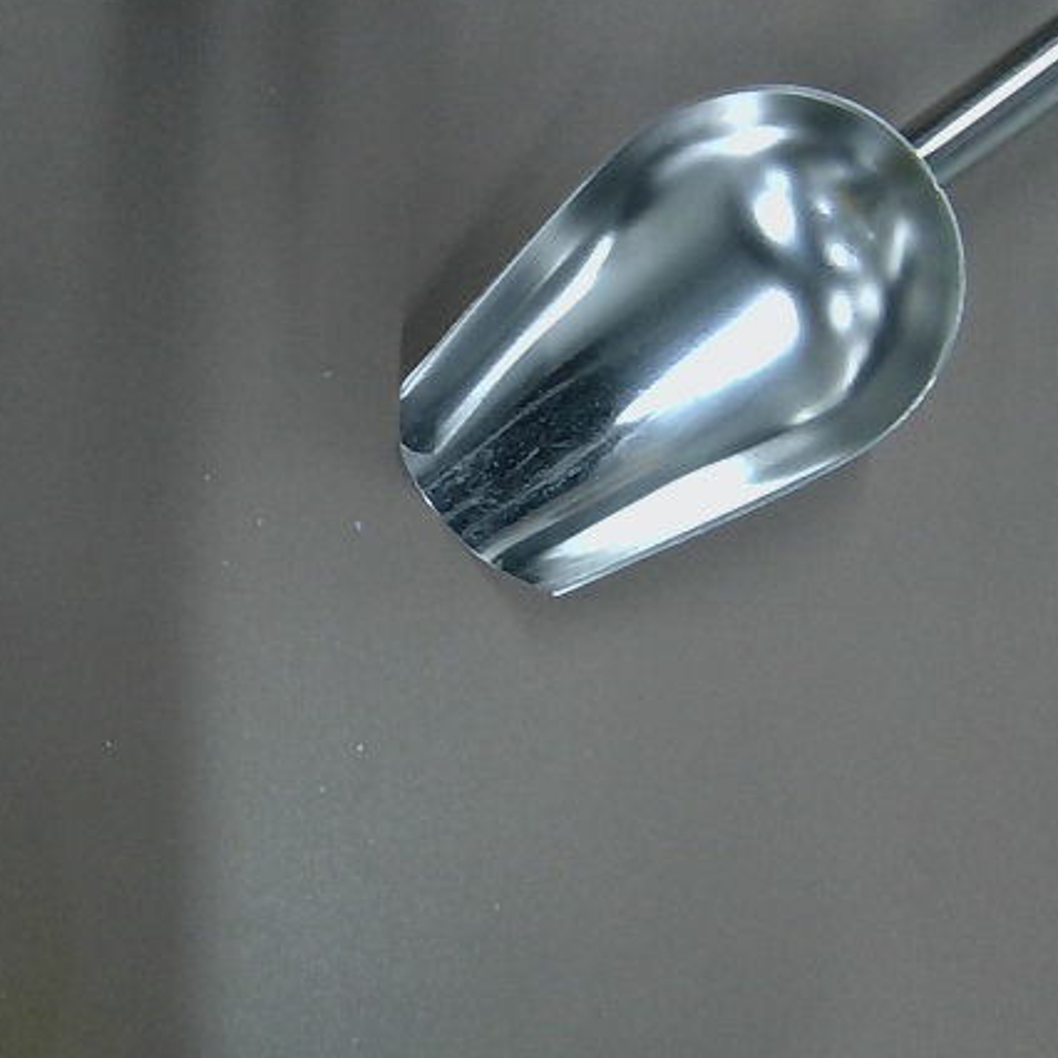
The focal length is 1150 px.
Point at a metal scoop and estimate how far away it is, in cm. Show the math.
Pixel: (731, 311)
Opposite edges: (761, 87), (918, 400)
Size in the image = sqrt((918 - 761)**2 + (400 - 87)**2) = 350 px
Actual size ~ 8.6 cm
Depth = focal length * actual size / size in the image = 1150 * 8.6 / 350 = 28.3 cm
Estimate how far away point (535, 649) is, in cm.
32.5
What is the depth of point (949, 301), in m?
0.281
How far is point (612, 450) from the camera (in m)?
0.301
